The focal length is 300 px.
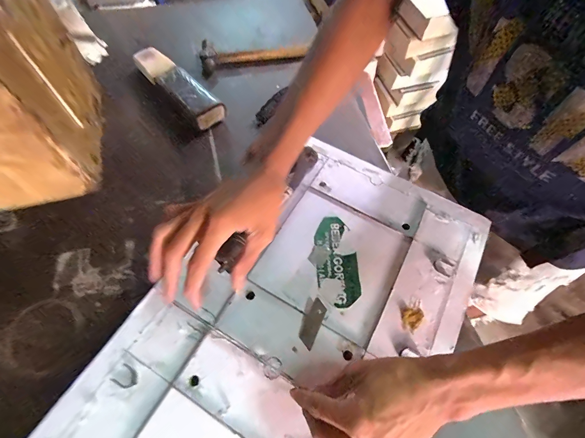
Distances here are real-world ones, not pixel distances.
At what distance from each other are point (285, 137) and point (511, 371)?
284mm

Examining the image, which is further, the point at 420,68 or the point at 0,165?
the point at 420,68

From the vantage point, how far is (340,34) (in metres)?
0.331

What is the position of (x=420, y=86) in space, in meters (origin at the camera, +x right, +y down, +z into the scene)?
(0.527, -0.546, 1.235)

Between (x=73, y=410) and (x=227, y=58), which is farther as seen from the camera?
(x=227, y=58)

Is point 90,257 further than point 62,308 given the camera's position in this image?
Yes

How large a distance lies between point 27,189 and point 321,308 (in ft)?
0.953

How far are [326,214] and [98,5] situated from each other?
1524 millimetres

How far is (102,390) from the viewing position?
0.308m

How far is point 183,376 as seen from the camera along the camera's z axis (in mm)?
317

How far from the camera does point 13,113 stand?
0.532 ft

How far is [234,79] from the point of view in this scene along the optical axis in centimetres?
57.6

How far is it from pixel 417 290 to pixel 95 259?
41.6cm

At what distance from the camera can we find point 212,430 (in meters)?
0.297

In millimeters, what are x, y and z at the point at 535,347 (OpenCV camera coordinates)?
(199, 106, 246)

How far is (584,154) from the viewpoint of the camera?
0.721ft

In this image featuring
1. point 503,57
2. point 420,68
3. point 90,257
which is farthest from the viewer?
point 420,68

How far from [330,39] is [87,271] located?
1.338 feet

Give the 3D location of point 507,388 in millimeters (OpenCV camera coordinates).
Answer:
(174, 137, 243)

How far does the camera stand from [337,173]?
0.454m

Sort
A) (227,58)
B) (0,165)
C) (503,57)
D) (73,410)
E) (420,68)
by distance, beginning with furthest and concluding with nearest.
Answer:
(420,68) > (227,58) > (73,410) > (503,57) > (0,165)

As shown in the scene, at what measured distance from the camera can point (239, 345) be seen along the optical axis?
0.336 m

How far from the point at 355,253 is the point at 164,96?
0.397 metres
